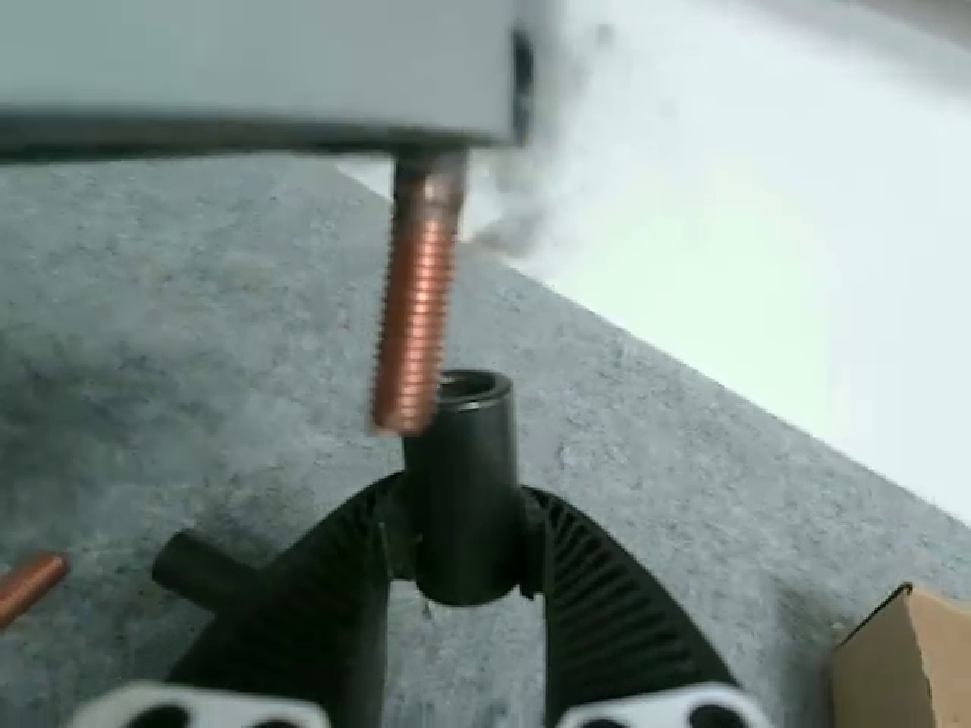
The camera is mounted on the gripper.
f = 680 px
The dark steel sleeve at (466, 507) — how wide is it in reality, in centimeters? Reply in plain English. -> Side to side, the width of the dark steel sleeve at (466, 507) is about 1.8 cm.
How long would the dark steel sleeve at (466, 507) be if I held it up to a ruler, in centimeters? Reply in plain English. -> A ruler laid along the dark steel sleeve at (466, 507) would read about 3.9 cm.
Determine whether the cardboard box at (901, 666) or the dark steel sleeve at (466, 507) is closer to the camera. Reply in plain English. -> Measured from the camera, the closer of the cardboard box at (901, 666) and the dark steel sleeve at (466, 507) is the dark steel sleeve.
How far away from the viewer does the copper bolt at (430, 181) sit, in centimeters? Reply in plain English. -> The range from the camera to the copper bolt at (430, 181) is 8.6 cm.
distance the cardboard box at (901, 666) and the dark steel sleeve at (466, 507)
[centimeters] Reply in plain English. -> A straight line from the cardboard box at (901, 666) to the dark steel sleeve at (466, 507) would be 20.2 cm long.
